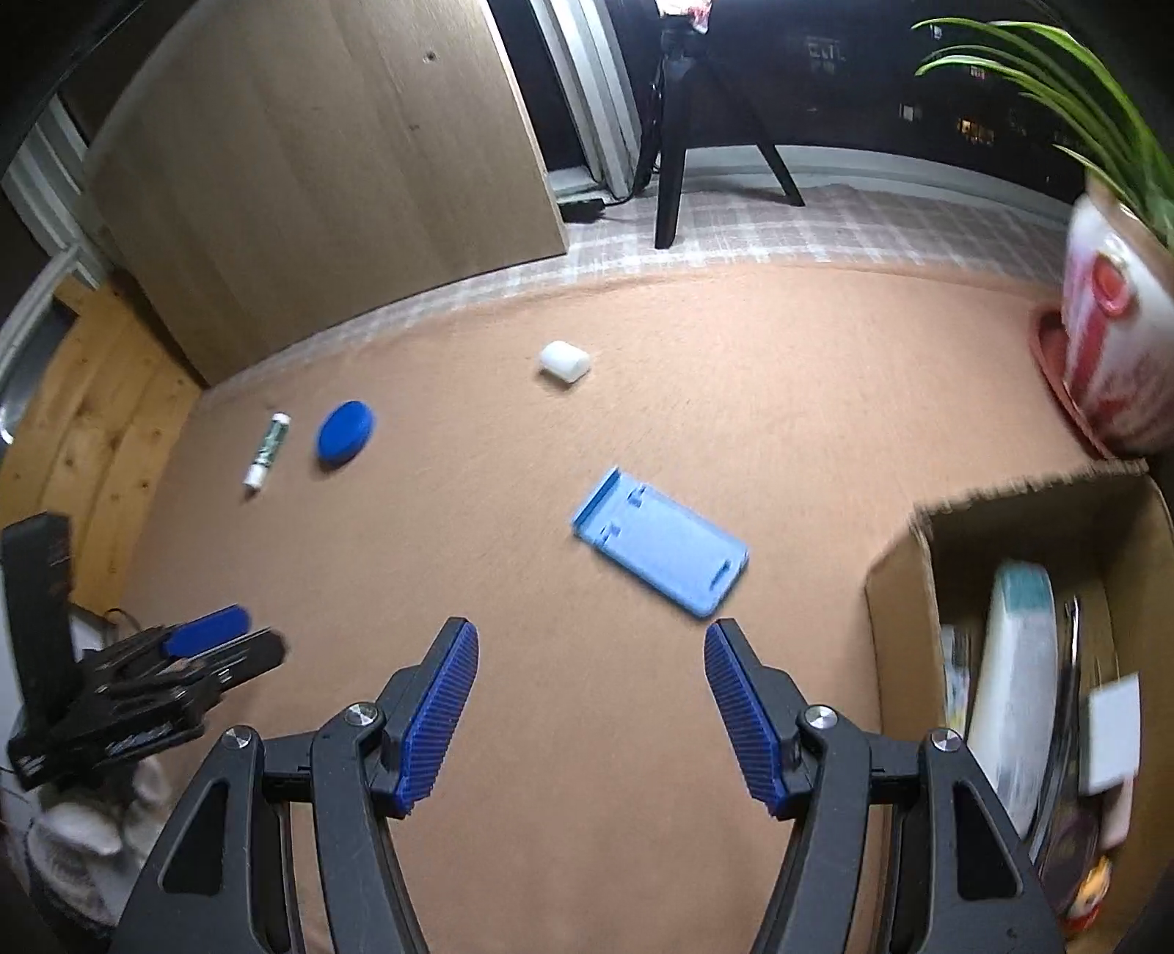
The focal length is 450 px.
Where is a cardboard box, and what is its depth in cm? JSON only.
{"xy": [903, 580], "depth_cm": 12.2}
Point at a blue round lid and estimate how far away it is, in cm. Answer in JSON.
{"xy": [345, 433], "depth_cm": 28.4}
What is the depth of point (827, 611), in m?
0.169
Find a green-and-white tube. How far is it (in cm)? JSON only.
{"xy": [266, 449], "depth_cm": 31.4}
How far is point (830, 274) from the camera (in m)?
0.250
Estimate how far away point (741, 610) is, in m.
0.181
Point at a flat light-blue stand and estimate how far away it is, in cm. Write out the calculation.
Location: (661, 552)
Opposite edges: (589, 495), (732, 588)
Apparent size = sqrt((732 - 589)^2 + (588 - 495)^2) = 171 px
Physical size ≈ 7.9 cm
Distance from the camera = focal length * physical size / apparent size = 450 * 7.9 / 171 = 20.8 cm
